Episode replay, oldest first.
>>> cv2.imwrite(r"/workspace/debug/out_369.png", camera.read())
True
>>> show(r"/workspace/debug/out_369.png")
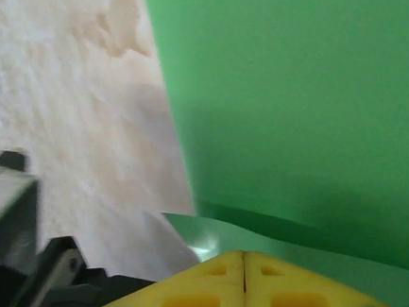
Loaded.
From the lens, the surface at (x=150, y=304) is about 0.069 m away.
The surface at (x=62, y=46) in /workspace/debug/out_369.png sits 0.222 m from the camera.
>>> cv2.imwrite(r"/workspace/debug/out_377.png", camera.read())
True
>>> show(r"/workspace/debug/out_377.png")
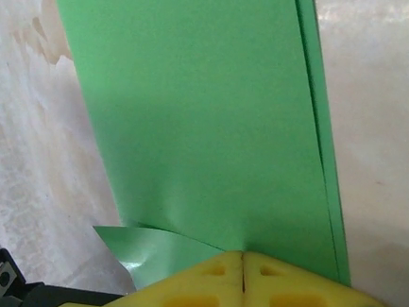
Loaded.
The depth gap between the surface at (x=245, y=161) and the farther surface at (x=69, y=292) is 0.058 m.
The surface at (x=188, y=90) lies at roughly 0.097 m from the camera.
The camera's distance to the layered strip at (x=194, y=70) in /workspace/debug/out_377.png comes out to 0.092 m.
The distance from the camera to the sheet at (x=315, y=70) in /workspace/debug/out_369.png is 0.088 m.
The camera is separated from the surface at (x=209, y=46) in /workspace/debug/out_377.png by 0.085 m.
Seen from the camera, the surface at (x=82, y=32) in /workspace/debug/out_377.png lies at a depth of 0.129 m.
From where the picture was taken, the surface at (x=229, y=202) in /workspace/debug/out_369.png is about 0.130 m away.
